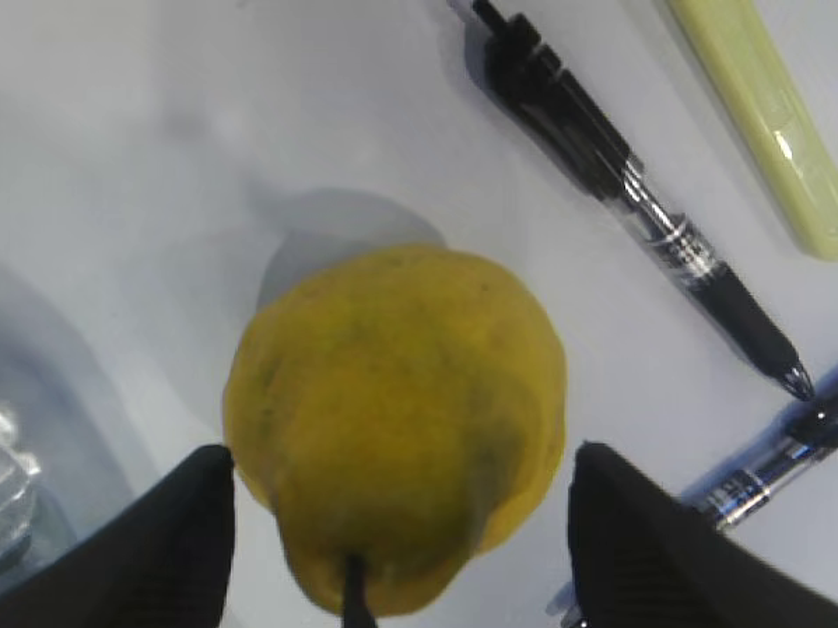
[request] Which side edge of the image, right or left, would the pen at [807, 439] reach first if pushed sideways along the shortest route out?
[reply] right
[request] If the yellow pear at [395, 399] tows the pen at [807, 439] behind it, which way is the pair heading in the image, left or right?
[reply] left
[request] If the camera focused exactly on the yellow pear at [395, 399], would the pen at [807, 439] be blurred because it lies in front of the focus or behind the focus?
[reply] behind the focus
